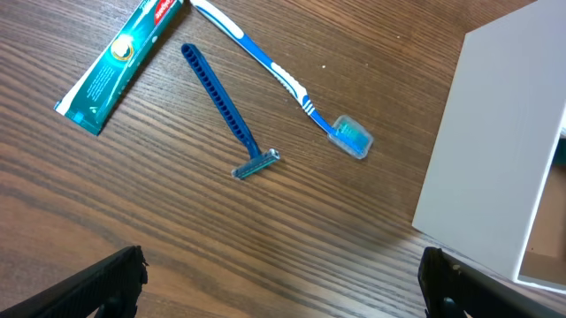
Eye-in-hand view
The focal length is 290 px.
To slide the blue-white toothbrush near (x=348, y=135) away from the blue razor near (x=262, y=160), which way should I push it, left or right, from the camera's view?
right
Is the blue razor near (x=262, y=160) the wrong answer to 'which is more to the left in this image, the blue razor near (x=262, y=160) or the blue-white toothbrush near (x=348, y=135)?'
no
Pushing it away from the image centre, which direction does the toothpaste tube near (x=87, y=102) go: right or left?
left
